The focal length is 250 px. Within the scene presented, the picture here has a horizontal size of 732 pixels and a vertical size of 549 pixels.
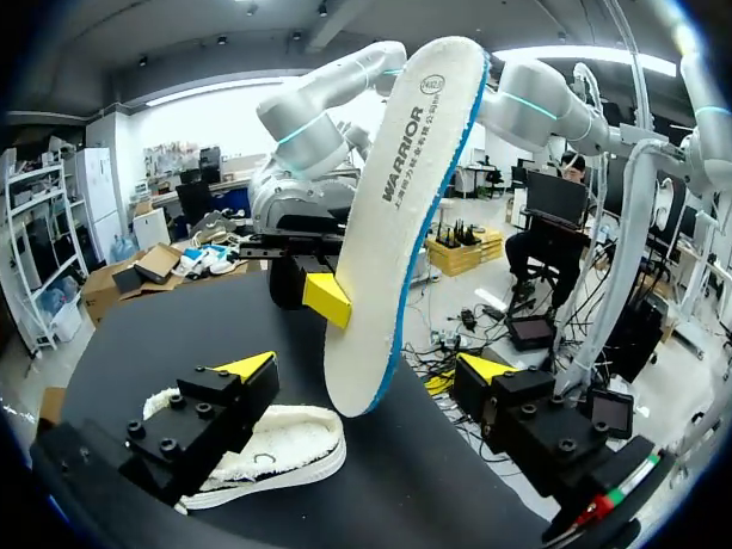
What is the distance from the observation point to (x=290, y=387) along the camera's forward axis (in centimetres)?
30.6

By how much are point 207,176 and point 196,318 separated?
4137mm

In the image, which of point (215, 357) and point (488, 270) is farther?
point (488, 270)

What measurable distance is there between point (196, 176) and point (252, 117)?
182.1cm

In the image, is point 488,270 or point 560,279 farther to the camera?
point 488,270

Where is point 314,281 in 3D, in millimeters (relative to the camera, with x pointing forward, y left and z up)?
(171, 35, -5)

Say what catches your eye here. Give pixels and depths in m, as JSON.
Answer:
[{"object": "oval stamp", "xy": [434, 82], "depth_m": 0.091}]

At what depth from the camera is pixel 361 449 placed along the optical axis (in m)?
0.229

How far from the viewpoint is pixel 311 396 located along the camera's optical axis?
29.5cm

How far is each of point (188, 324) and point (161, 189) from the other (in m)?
4.714

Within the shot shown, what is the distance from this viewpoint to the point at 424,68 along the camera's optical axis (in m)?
0.095

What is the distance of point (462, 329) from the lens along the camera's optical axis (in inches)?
60.15

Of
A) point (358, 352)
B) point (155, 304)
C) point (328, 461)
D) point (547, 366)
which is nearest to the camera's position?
point (358, 352)

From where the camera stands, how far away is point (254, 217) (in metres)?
0.294

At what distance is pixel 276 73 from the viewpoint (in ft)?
10.000

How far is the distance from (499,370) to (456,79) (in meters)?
0.122

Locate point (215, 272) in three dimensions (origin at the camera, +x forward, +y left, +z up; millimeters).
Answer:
(1114, 759, 5)

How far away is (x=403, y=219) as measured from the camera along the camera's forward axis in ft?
0.376
